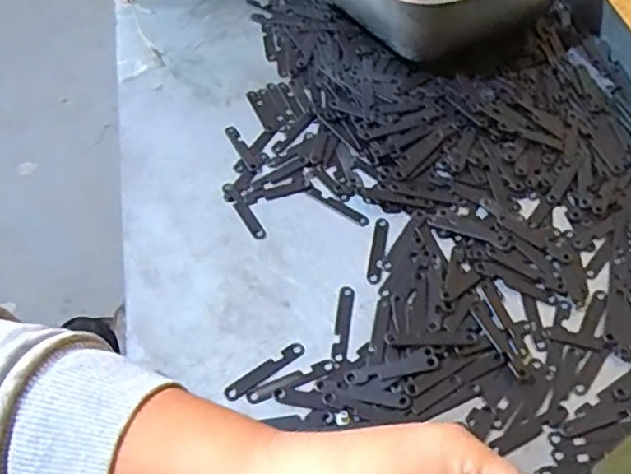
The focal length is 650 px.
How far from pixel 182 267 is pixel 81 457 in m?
0.160

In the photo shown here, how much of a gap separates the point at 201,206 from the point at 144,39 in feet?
0.633

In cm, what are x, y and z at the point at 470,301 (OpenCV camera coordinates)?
(9.2, 3.9, 39.1)

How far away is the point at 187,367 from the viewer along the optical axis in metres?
0.366

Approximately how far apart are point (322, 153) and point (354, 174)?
30mm

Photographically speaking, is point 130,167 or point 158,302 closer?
point 158,302

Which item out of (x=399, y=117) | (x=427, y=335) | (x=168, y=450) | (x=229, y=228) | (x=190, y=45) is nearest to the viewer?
(x=168, y=450)

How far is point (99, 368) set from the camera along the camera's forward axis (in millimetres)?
298

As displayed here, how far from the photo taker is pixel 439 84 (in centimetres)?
50.6

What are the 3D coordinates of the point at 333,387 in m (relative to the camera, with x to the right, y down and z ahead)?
(0.010, 0.083, 0.358)

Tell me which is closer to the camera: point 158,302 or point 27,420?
point 27,420

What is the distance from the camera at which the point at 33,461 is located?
272 millimetres

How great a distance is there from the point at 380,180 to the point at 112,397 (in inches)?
9.65

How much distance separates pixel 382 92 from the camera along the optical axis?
0.504m

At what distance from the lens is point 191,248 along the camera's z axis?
1.381 feet

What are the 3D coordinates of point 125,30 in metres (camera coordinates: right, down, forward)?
(-0.165, -0.179, 0.568)

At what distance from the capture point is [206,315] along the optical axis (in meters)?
0.388

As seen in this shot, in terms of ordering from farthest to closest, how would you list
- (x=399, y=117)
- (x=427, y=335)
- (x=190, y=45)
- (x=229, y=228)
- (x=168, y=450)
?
1. (x=190, y=45)
2. (x=399, y=117)
3. (x=229, y=228)
4. (x=427, y=335)
5. (x=168, y=450)

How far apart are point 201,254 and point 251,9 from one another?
268mm

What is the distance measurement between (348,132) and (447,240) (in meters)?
0.117

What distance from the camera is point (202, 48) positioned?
55.4 cm

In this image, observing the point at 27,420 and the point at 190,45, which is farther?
the point at 190,45

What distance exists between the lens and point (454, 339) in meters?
0.375
